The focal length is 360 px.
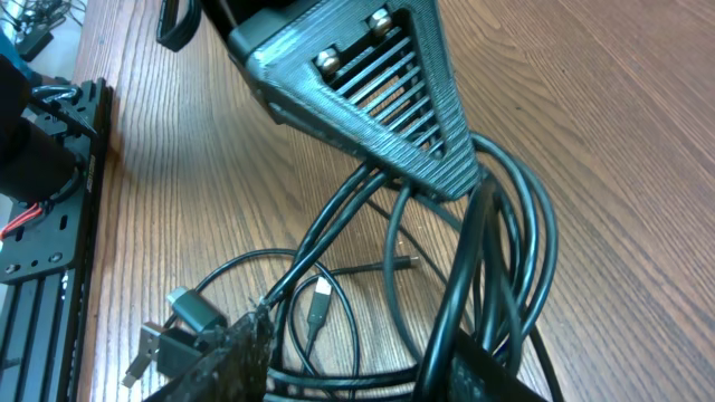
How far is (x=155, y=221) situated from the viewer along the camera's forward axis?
353 millimetres

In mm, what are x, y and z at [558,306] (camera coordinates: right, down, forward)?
(160, 84, 282)

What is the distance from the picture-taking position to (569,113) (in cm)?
37.2

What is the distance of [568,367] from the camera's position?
261 millimetres

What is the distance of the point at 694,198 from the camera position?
0.315 meters

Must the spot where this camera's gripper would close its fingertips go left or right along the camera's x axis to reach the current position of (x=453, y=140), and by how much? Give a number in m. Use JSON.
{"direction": "right", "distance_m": 0.033}

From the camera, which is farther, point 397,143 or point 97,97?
point 97,97

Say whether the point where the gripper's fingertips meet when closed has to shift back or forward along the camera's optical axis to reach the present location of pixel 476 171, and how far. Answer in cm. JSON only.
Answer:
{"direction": "forward", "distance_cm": 2.7}

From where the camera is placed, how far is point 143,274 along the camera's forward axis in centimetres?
32.7

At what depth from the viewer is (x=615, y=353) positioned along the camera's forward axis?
26.3 centimetres

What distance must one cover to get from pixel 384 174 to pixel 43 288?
13.70 inches

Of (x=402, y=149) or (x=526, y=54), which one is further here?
(x=526, y=54)

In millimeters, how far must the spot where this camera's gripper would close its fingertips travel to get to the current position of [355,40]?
84

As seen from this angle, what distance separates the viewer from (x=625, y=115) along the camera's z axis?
364mm

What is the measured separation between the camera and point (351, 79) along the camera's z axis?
114 mm

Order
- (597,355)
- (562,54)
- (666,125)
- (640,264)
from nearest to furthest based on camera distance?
(597,355), (640,264), (666,125), (562,54)

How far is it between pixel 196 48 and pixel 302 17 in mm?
448

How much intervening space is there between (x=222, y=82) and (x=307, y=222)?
0.748 feet

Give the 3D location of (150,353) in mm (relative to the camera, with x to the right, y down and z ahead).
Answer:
(-164, 124, 289)

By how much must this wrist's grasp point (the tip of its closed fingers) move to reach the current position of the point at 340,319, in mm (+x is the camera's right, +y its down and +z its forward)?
(-11, 63, 197)

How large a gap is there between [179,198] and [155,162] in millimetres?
60

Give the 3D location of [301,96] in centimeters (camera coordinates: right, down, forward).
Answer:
(-1.6, -3.0, 10.6)

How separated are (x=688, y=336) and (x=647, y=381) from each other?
4.9 centimetres

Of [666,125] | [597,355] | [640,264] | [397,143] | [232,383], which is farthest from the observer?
[666,125]

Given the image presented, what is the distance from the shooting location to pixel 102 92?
428mm

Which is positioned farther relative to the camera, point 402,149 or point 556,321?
point 556,321

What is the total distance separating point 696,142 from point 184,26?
1.443 feet
